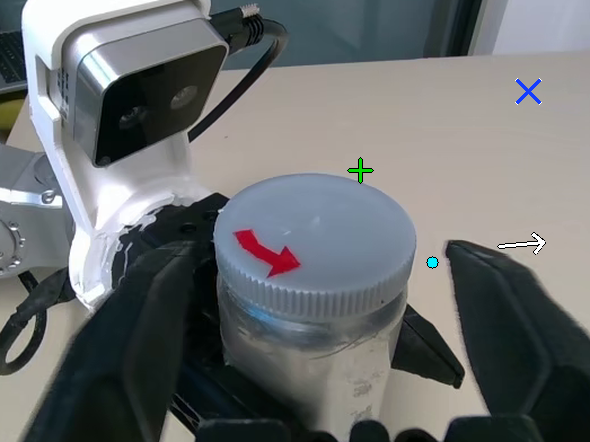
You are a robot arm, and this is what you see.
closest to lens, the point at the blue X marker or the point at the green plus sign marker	The point at the green plus sign marker.
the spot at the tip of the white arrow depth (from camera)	35.7 centimetres.
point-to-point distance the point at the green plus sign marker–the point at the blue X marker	33.0 centimetres.
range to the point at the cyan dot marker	33.9 centimetres.
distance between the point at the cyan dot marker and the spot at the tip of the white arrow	9.6 centimetres.
